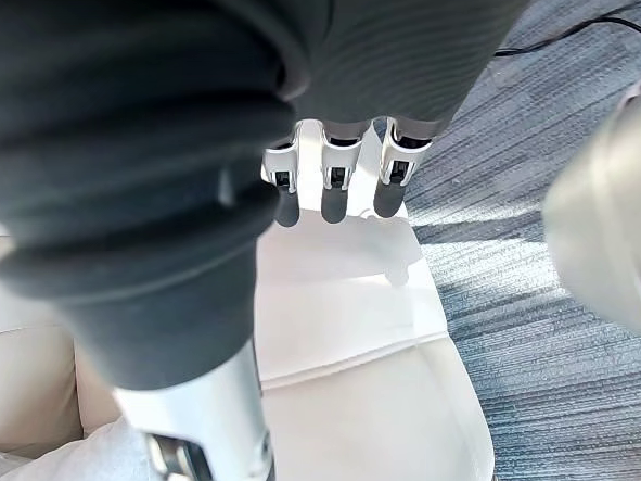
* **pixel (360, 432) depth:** 28.5 cm.
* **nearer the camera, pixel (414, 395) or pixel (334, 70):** Pixel (334, 70).
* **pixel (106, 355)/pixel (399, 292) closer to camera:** Pixel (106, 355).
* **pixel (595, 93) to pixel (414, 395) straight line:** 50.3 cm.
